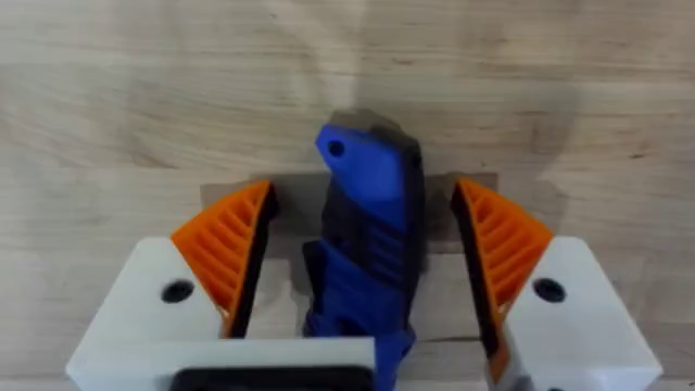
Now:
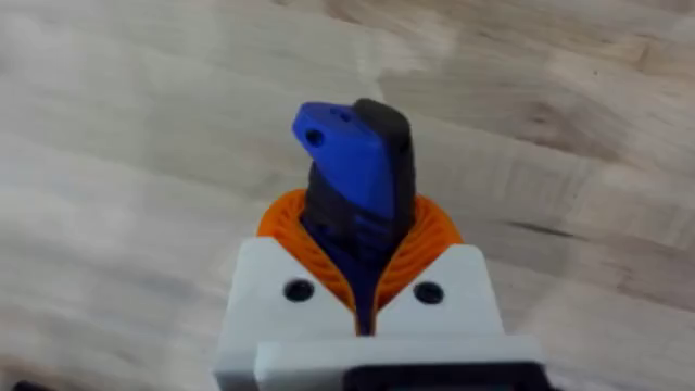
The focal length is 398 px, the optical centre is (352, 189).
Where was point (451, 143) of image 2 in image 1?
hidden
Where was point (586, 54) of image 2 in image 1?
[470, 136]
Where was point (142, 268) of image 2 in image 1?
out of view
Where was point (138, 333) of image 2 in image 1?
out of view
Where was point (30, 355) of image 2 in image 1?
out of view
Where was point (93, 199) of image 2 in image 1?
out of view
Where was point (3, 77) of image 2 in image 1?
out of view
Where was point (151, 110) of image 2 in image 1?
out of view
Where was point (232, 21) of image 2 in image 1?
out of view
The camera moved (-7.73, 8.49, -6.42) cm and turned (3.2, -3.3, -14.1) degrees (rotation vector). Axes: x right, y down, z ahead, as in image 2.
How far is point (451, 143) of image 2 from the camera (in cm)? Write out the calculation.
In image 1: hidden, so can't triangulate
Estimated depth ~ 27.5 cm
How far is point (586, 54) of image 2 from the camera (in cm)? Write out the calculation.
In image 1: (470, 136)
Lens distortion: small
Without the rotation = (470, 136) rotated by (-3.2, 3.3, 14.1) degrees = (502, 191)
Parallax in y = 191 - 54 = 137 px
Pixels from centre = 191 - 189 = 2 px
Depth = (focal length * move down - pixels from centre * move ahead) / parallax = (398 * 8.49 - 2 * (-6.42)) / 137 = (3379.02 - (-12.84)) / 137 = 3391.86 / 137 = 24.8 cm
